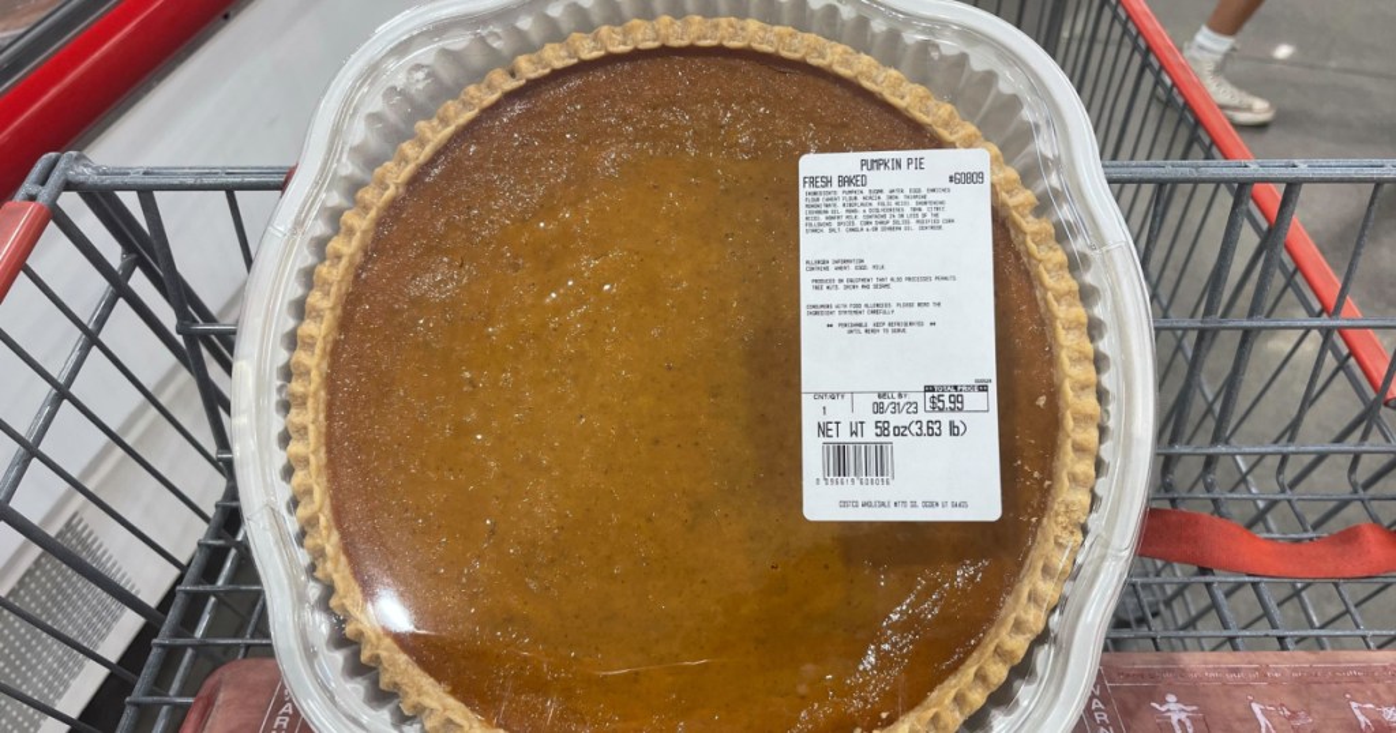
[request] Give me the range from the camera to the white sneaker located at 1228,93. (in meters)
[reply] 2.51 m.
